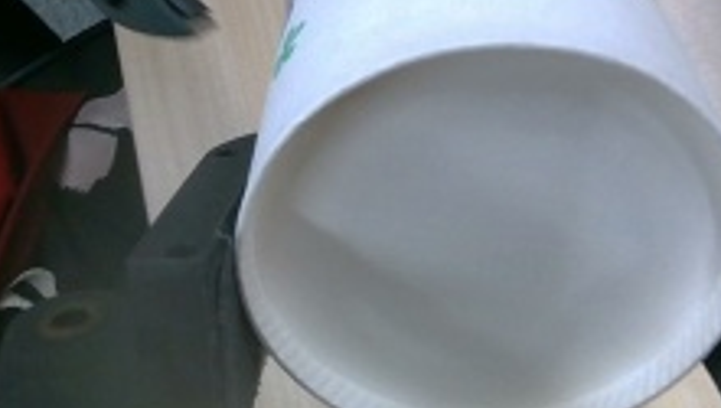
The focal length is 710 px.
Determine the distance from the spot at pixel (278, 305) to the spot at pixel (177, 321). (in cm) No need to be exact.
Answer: The distance is about 1 centimetre.
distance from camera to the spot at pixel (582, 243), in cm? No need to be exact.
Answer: I'd estimate 7 centimetres.
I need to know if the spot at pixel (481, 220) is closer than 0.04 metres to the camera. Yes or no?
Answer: No.
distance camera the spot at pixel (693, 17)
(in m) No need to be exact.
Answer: Roughly 0.17 metres from the viewpoint.
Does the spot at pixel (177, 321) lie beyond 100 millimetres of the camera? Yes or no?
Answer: No.
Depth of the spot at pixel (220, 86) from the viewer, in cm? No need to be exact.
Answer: Depth: 22 centimetres.
